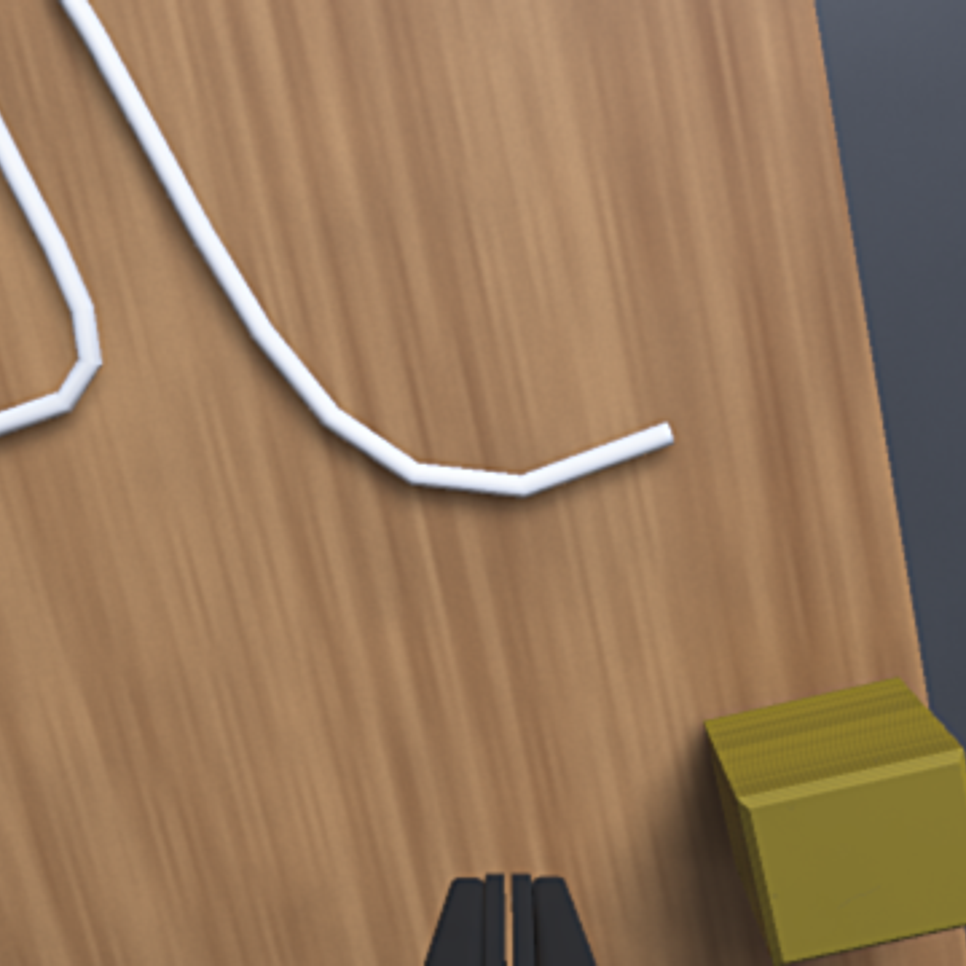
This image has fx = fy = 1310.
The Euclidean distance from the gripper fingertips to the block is 0.084 m.
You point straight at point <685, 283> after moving 0.031 m right and 0.061 m up.
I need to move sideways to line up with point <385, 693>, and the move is 0.021 m left.
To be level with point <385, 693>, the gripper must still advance 0.097 m.
